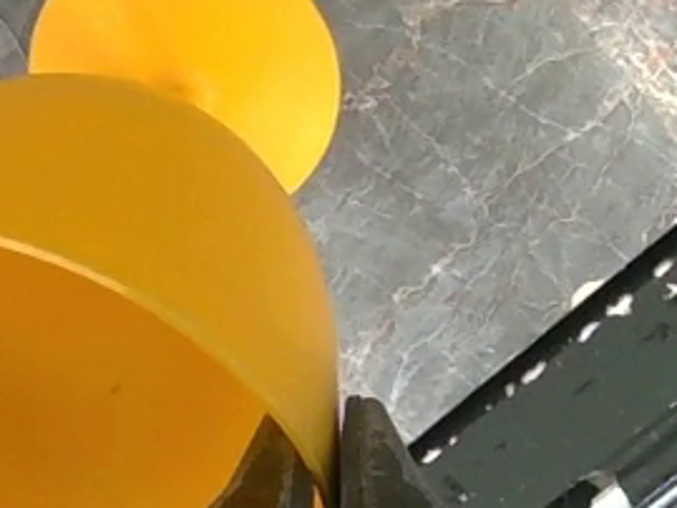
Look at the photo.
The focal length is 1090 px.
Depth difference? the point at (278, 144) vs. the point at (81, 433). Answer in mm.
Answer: 89 millimeters.
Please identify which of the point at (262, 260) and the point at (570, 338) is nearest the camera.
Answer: The point at (262, 260).
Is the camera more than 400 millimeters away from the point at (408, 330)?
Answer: No.
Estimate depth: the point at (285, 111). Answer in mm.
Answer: 267 millimeters.
